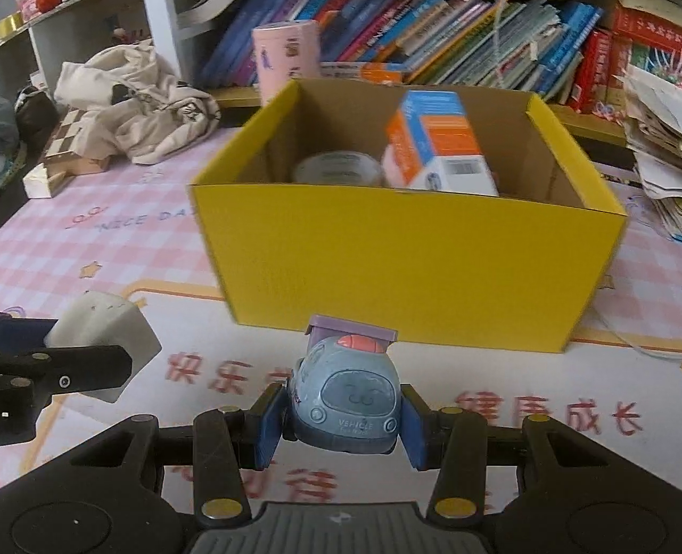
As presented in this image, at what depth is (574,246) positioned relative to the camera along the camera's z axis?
0.625 feet

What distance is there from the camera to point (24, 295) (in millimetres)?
333

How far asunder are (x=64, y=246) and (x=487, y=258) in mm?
446

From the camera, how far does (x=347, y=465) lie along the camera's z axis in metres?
0.208

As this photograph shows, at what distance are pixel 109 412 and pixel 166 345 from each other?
69 millimetres

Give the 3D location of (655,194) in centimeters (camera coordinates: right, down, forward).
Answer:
(35.0, -9.8, 33.4)

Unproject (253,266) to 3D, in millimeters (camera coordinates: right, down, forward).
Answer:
(-54, -7, 243)

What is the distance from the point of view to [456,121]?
0.872 feet

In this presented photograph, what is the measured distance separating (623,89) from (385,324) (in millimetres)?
527

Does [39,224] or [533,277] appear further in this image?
[39,224]

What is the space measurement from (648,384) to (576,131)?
40.6cm

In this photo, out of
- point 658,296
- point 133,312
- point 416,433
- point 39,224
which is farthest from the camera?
point 39,224

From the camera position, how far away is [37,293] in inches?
13.09

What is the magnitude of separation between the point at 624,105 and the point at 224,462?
0.715 metres

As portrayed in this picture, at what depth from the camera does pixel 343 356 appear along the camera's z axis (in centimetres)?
12.4

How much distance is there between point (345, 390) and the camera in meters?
0.119

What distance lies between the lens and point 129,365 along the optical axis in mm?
148

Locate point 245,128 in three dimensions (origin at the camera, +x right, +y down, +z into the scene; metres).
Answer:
(-0.067, -0.106, 0.263)

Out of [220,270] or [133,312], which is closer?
[133,312]

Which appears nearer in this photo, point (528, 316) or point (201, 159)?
point (528, 316)

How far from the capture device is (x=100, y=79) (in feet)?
1.537

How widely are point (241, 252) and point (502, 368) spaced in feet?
0.612

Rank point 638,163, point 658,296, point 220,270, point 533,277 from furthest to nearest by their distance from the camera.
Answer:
1. point 638,163
2. point 658,296
3. point 220,270
4. point 533,277
